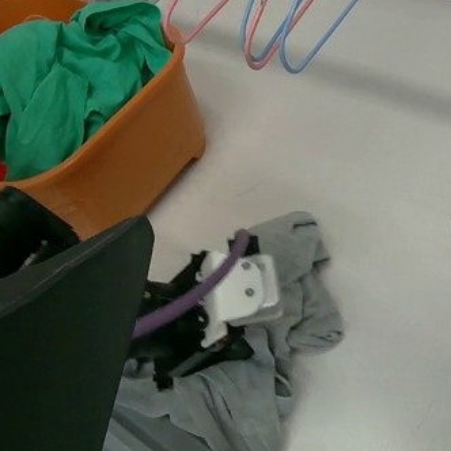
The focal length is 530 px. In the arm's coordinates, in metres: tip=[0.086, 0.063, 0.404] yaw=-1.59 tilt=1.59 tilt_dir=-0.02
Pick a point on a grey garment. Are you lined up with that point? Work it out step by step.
Grey garment: at (232, 404)
Where the gripper would land if lowered straight down: below the image
Error right in the image ~ -0.126 m
Error up in the image ~ 0.062 m
Image right, in the arm's axes = (cos(yaw), sin(yaw)) = (cos(-1.59), sin(-1.59)) = (-0.019, -1.000)
Image up, in the arm's axes = (-sin(yaw), cos(yaw)) = (1.000, -0.019)
Move = error right * image right + error up * image up = -0.126 * (-0.019, -1.000) + 0.062 * (1.000, -0.019) = (0.064, 0.125) m
Target = tip + move = (0.086, 0.063) + (0.064, 0.125) = (0.150, 0.188) m
Distance to move = sqrt(0.064**2 + 0.125**2) = 0.140 m
Lined up (within 0.02 m)? 0.140 >= 0.02, so no
